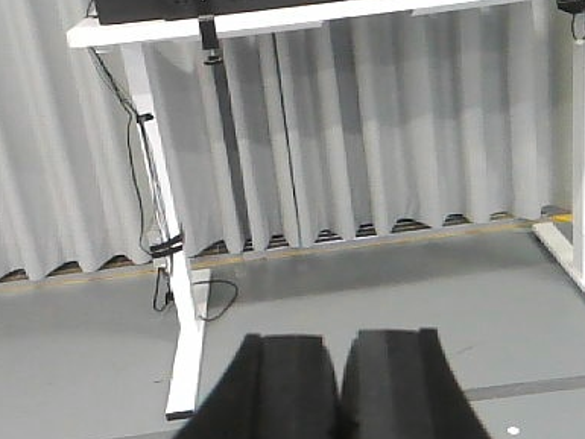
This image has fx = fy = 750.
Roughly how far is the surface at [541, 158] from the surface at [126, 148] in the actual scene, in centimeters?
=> 125.3
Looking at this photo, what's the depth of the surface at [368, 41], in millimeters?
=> 2065
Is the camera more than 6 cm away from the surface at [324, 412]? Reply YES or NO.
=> YES.
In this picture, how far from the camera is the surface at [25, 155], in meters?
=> 2.223
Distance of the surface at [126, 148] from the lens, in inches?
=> 87.9
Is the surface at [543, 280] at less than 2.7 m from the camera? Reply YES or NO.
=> YES.
